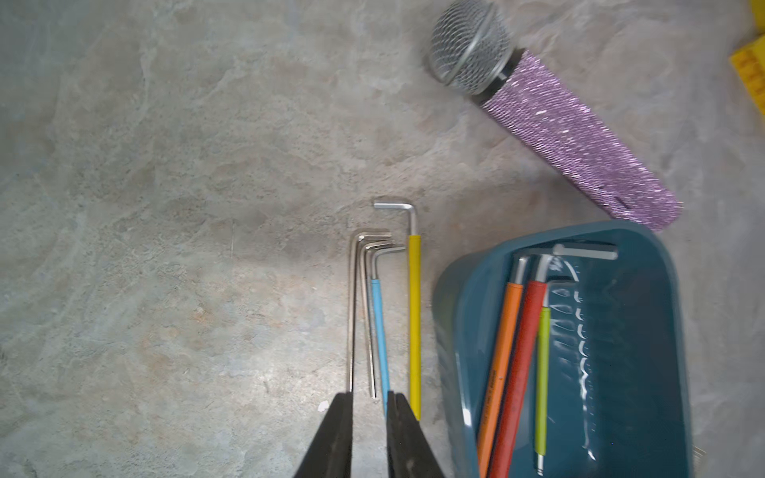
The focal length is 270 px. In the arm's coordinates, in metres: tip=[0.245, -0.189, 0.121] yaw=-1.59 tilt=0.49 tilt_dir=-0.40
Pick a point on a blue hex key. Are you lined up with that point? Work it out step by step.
Blue hex key: at (380, 331)
Spot straight below the gripper: (347, 310)
Gap right in the picture ≈ 0.025 m
Gap up in the picture ≈ -0.016 m
Picture right, in the arm's axes = (cos(yaw), sin(yaw)) = (cos(-1.59), sin(-1.59)) = (-0.019, -1.000)
Picture up, in the arm's axes = (-sin(yaw), cos(yaw)) = (1.000, -0.019)
Move = gap right · picture right + gap up · picture up = 0.025 · (-0.019, -1.000) + (-0.016) · (1.000, -0.019) = (-0.016, -0.025) m
Target = tip + move = (0.245, -0.189) + (-0.016, -0.025) = (0.229, -0.214) m
Length of the move = √((-0.016)² + (-0.025)²) = 0.030 m
Lined up (within 0.02 m)? 0.030 ≥ 0.02, so no
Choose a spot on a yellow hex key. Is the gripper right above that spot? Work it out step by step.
Yellow hex key: at (414, 326)
Spot straight below the gripper: (347, 310)
Gap right in the picture ≈ 0.052 m
Gap up in the picture ≈ -0.013 m
Picture right, in the arm's axes = (cos(yaw), sin(yaw)) = (cos(-1.59), sin(-1.59)) = (-0.019, -1.000)
Picture up, in the arm's axes = (-sin(yaw), cos(yaw)) = (1.000, -0.019)
Move = gap right · picture right + gap up · picture up = 0.052 · (-0.019, -1.000) + (-0.013) · (1.000, -0.019) = (-0.014, -0.052) m
Target = tip + move = (0.245, -0.189) + (-0.014, -0.052) = (0.231, -0.241) m
Length of the move = √((-0.014)² + (-0.052)²) = 0.054 m
Lined up (within 0.02 m)? 0.054 ≥ 0.02, so no
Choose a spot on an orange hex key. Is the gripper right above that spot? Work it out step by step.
Orange hex key: at (500, 355)
Spot straight below the gripper: (347, 310)
Gap right in the picture ≈ 0.126 m
Gap up in the picture ≈ -0.039 m
Picture right, in the arm's axes = (cos(yaw), sin(yaw)) = (cos(-1.59), sin(-1.59)) = (-0.019, -1.000)
Picture up, in the arm's axes = (-sin(yaw), cos(yaw)) = (1.000, -0.019)
Move = gap right · picture right + gap up · picture up = 0.126 · (-0.019, -1.000) + (-0.039) · (1.000, -0.019) = (-0.041, -0.125) m
Target = tip + move = (0.245, -0.189) + (-0.041, -0.125) = (0.204, -0.314) m
Length of the move = √((-0.041)² + (-0.125)²) = 0.132 m
Lined up (within 0.02 m)? 0.132 ≥ 0.02, so no
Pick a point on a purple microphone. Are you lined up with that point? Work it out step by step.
Purple microphone: at (579, 140)
Spot straight below the gripper: (347, 310)
Gap right in the picture ≈ 0.176 m
Gap up in the picture ≈ 0.122 m
Picture right, in the arm's axes = (cos(yaw), sin(yaw)) = (cos(-1.59), sin(-1.59)) = (-0.019, -1.000)
Picture up, in the arm's axes = (-sin(yaw), cos(yaw)) = (1.000, -0.019)
Move = gap right · picture right + gap up · picture up = 0.176 · (-0.019, -1.000) + 0.122 · (1.000, -0.019) = (0.119, -0.178) m
Target = tip + move = (0.245, -0.189) + (0.119, -0.178) = (0.364, -0.367) m
Length of the move = √(0.119² + (-0.178)²) = 0.214 m
Lined up (within 0.02 m)? 0.214 ≥ 0.02, so no
